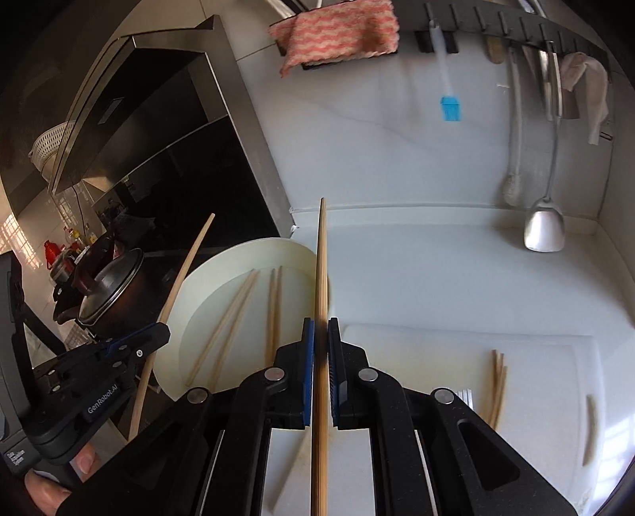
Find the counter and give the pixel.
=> (437, 270)
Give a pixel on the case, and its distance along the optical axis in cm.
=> not visible
